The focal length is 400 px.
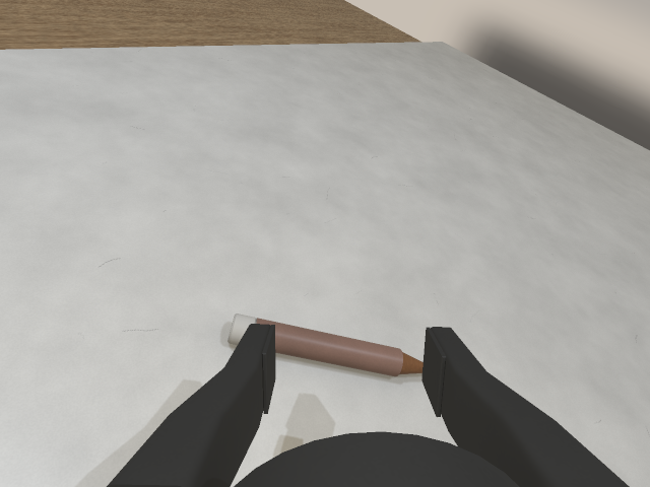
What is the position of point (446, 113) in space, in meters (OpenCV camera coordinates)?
(0.186, -0.200, 0.613)

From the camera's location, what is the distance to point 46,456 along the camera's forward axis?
15.5 centimetres

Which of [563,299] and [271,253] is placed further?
[563,299]

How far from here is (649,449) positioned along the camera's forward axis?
250 millimetres

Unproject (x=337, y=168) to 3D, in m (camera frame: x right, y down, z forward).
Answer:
(0.012, -0.072, 0.386)

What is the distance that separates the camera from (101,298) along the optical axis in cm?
21.1

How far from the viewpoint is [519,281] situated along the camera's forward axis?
34.2 centimetres

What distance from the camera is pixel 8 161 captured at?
0.261 m

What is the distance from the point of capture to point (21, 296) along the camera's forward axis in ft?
0.650

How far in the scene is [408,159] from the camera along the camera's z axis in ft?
1.478

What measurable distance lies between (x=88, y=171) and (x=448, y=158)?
1.251ft

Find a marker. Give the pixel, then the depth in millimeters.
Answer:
(331,348), 214 millimeters

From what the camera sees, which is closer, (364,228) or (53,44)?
(364,228)

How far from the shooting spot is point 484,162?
514 millimetres

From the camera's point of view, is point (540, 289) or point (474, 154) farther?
point (474, 154)

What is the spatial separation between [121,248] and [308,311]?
0.118 m

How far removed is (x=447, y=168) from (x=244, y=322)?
13.41 inches

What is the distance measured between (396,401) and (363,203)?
0.599 feet
